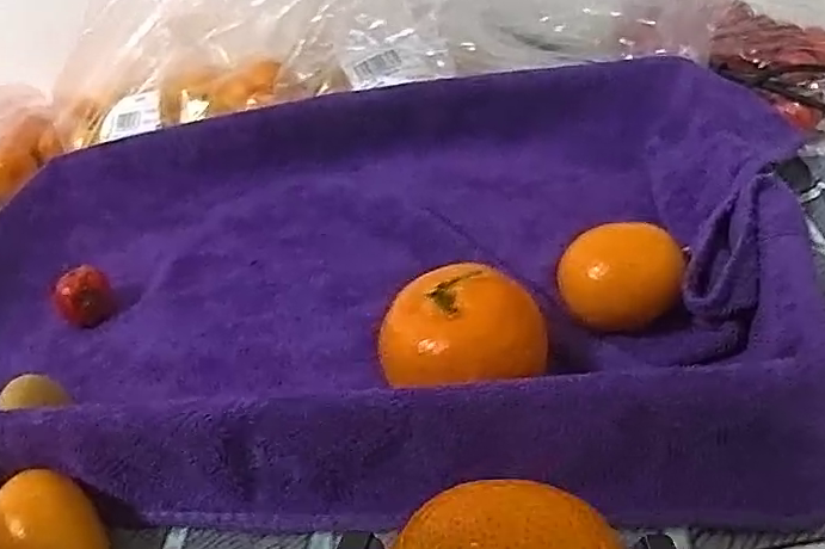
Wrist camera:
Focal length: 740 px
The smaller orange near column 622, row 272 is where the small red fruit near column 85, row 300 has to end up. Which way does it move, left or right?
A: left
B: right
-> B
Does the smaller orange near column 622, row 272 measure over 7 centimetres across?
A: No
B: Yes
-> A
